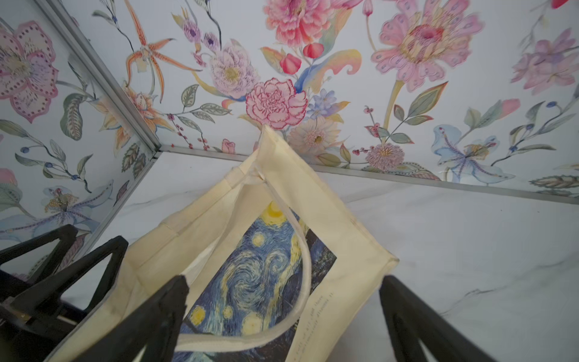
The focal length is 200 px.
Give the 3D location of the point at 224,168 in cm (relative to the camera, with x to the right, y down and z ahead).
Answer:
(-17.2, -1.4, 60.0)

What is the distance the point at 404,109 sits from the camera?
43.0cm

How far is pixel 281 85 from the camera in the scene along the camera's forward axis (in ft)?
1.457

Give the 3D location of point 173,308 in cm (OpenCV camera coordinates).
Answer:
(-4.7, 5.4, 8.6)

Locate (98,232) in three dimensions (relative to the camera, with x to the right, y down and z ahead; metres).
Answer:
(-0.492, 0.147, 0.540)

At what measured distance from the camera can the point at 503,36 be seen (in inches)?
12.25

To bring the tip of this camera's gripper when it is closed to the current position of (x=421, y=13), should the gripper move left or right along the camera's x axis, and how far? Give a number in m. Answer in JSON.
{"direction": "right", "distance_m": 0.214}

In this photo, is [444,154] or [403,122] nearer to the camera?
[403,122]

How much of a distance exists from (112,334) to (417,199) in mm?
565

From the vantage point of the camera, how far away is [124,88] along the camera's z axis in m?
0.539

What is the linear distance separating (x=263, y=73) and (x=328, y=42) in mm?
142

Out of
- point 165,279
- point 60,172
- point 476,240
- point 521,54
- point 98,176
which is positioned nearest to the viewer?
point 165,279

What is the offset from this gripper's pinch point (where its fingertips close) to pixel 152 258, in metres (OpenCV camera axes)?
(-0.166, 0.050, 0.161)

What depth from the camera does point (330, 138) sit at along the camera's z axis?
525 mm

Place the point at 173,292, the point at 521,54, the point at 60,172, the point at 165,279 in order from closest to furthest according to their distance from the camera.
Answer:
the point at 173,292 → the point at 165,279 → the point at 521,54 → the point at 60,172

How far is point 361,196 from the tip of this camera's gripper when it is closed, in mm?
453

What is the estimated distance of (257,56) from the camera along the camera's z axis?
1.337 feet

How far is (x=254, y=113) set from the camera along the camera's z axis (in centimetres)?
51.2

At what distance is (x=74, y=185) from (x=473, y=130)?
3.050ft

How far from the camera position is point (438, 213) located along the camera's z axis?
0.460 m

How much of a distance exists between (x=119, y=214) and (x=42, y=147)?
202mm

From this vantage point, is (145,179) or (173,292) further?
(145,179)

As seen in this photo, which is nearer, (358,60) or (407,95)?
(358,60)

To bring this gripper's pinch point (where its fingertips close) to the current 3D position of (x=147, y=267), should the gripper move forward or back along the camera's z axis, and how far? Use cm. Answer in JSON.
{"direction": "forward", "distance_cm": 15.8}

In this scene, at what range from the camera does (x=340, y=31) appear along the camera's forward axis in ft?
1.145

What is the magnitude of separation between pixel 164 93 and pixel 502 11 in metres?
0.667

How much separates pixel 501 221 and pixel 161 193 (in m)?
0.823
